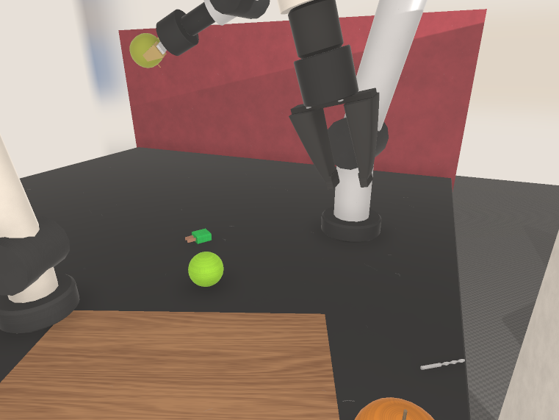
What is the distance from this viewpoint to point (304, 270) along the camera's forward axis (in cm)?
59.4

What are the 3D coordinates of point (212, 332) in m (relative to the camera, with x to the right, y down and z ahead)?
(-0.086, 0.158, 0.455)

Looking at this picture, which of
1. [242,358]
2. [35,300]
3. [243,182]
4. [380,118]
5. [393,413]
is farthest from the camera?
[243,182]

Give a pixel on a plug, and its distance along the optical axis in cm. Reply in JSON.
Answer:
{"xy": [199, 236], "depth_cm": 68.1}

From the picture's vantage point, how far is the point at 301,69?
0.332 metres

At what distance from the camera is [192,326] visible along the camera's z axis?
1.526 feet

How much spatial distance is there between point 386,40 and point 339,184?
0.844 ft

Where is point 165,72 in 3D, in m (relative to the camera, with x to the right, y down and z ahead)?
(-0.433, -0.523, 1.351)

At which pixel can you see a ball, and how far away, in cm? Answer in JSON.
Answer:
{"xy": [206, 269], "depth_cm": 52.2}

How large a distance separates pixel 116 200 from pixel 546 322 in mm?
1244

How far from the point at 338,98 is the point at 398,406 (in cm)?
26.6

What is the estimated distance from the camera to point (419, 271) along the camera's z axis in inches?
23.25

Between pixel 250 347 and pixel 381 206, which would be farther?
pixel 381 206

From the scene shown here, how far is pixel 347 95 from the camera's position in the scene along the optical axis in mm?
332

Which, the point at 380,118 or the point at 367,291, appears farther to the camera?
the point at 380,118

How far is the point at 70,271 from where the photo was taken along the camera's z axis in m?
0.596

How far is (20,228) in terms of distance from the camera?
17.05 inches

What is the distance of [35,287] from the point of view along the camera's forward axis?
45.8cm

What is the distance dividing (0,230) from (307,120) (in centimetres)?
38.4
